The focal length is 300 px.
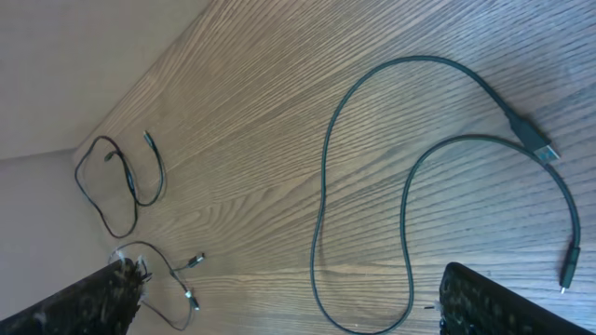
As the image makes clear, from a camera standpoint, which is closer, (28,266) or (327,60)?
(327,60)

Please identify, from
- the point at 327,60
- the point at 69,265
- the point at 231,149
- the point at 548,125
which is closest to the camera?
the point at 548,125

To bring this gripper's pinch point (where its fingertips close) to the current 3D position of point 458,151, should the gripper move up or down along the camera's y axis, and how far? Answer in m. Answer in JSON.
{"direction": "up", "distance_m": 0.048}

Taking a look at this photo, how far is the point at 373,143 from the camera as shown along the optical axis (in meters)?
0.316

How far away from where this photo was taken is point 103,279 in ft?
0.247

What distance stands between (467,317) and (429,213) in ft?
0.775

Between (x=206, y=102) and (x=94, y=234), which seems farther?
(x=94, y=234)

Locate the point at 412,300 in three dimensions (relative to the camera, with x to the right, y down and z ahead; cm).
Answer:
(12.9, 14.9, 33.3)

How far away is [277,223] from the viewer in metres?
0.425

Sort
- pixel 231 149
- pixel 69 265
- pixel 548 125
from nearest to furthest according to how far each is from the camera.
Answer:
pixel 548 125, pixel 231 149, pixel 69 265

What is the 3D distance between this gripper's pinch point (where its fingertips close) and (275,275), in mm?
384

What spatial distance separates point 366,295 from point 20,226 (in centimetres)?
81.2

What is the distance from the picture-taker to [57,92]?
0.476 metres

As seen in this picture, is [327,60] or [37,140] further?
[37,140]

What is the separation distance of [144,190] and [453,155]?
57.5cm

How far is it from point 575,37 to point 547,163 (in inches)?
3.62

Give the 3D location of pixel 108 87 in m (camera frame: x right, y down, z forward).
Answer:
(-0.328, -0.137, 0.526)

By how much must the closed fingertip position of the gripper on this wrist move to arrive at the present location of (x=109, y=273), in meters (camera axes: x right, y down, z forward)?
(-0.049, -0.007, -0.016)

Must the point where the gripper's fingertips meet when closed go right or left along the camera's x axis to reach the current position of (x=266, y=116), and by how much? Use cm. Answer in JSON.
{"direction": "left", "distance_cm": 3.7}

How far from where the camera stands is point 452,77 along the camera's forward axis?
0.854 ft

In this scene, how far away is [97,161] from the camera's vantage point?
722mm

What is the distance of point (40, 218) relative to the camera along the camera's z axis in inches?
29.12

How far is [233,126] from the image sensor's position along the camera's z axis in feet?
1.405

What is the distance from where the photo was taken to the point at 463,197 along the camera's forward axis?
0.279 m

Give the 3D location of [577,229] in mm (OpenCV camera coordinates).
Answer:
(221, 50, 234)

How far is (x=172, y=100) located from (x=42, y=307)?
476 millimetres

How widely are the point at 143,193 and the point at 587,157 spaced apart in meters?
0.671
